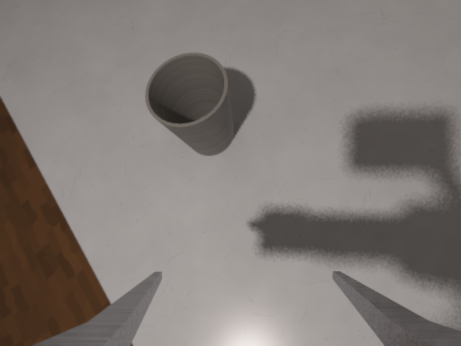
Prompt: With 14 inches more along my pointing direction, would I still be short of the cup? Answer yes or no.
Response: No.

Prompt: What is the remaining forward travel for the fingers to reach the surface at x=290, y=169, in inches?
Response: 7.1 inches.

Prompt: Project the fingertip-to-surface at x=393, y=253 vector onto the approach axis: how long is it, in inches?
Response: 5.2 inches.

